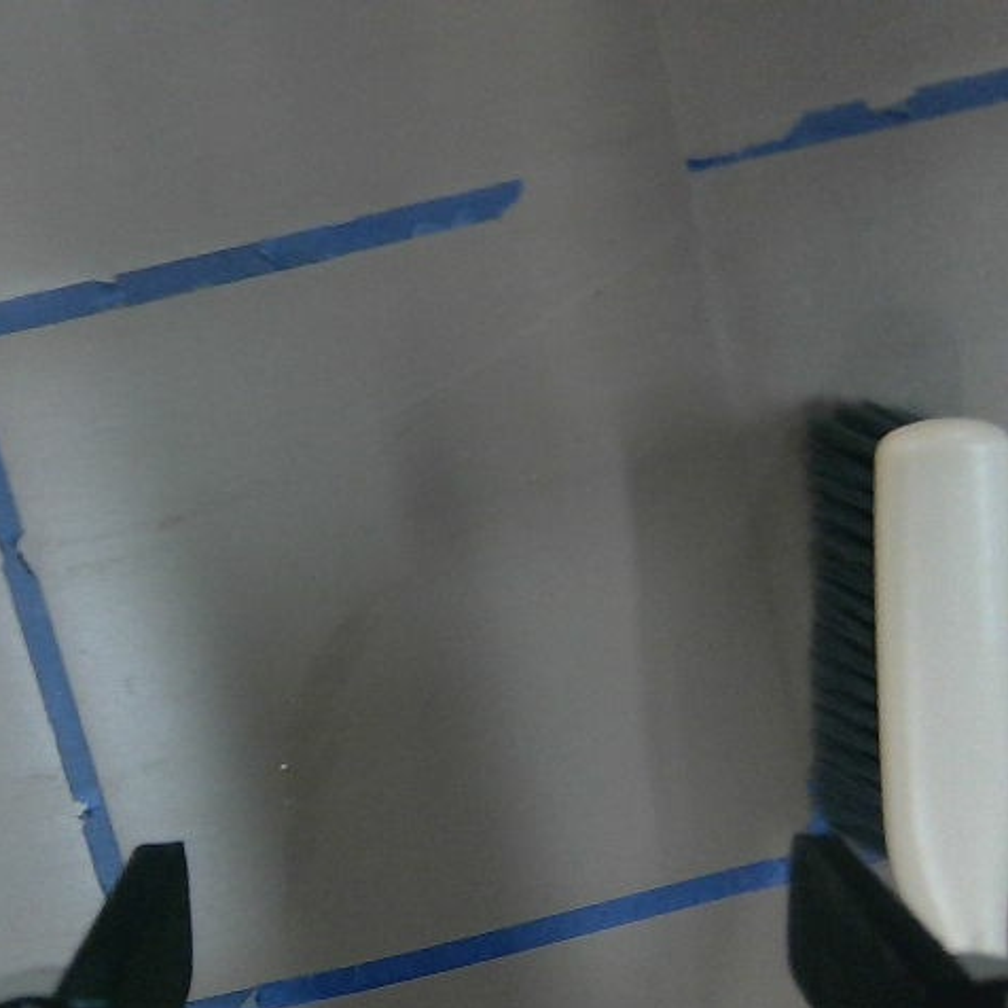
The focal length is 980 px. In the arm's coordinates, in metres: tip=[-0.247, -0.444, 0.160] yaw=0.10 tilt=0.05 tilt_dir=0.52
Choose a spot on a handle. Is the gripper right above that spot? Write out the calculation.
Handle: pixel (943, 471)
Spot straight below the gripper: (425, 641)
Error right in the image ≈ 0.139 m
Error up in the image ≈ 0.055 m
Image right, in the arm's axes = (cos(yaw), sin(yaw)) = (cos(0.10), sin(0.10)) = (0.995, 0.100)
Image up, in the arm's axes = (-sin(yaw), cos(yaw)) = (-0.100, 0.995)
Move = error right · image right + error up · image up = 0.139 · (0.995, 0.100) + 0.055 · (-0.100, 0.995) = (0.133, 0.069) m
Target = tip + move = (-0.247, -0.444) + (0.133, 0.069) = (-0.114, -0.375) m
Length of the move = √(0.133² + 0.069²) = 0.150 m
Lined up (within 0.02 m)? 0.150 ≥ 0.02, so no
